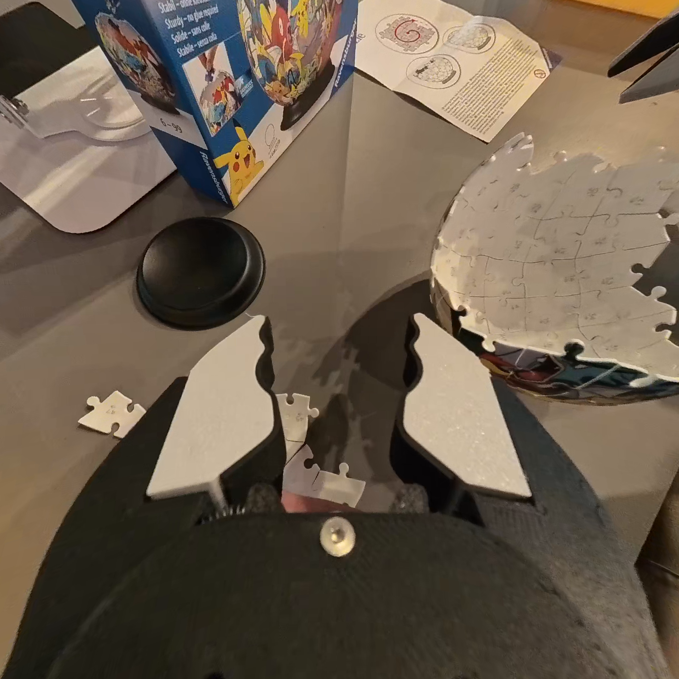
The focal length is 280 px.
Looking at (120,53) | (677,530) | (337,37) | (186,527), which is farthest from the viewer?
(337,37)

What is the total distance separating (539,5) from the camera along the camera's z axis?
1.013 feet

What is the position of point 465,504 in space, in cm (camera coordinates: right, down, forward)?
(2.7, 3.5, 6.0)

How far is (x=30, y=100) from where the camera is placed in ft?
0.809

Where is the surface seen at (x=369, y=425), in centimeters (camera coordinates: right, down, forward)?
(1.9, 5.4, 17.7)

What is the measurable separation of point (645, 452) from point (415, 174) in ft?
0.816

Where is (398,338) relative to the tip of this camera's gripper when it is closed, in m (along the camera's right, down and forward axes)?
(0.040, 0.010, 0.052)

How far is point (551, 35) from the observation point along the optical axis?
0.963 ft

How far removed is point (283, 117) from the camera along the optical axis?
21.9 cm

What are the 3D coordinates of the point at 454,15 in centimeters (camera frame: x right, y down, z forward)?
(12.2, -34.5, 30.3)

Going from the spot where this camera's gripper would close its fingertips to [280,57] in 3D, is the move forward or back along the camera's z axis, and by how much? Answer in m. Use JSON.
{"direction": "forward", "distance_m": 0.046}

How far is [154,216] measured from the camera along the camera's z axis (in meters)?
0.221

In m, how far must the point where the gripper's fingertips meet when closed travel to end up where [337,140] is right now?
0.193

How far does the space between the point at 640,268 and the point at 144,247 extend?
1.072 ft

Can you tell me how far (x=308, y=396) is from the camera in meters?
0.177

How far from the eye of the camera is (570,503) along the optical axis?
0.057 m

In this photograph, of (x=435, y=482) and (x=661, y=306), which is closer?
(x=435, y=482)

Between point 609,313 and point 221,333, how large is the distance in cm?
24.2

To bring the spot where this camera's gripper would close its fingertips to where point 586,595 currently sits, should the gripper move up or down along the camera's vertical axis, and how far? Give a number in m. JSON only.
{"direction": "down", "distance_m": 0.051}

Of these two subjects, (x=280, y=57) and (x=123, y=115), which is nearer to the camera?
(x=280, y=57)

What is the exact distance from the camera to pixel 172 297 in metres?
0.187

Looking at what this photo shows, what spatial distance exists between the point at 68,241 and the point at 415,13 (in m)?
0.402

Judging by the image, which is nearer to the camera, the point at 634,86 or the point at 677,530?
the point at 634,86

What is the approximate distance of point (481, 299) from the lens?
200mm

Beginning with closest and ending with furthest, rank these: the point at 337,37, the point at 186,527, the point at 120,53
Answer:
the point at 186,527 → the point at 120,53 → the point at 337,37

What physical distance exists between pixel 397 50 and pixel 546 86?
14.8 centimetres

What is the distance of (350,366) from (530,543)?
5.53 inches
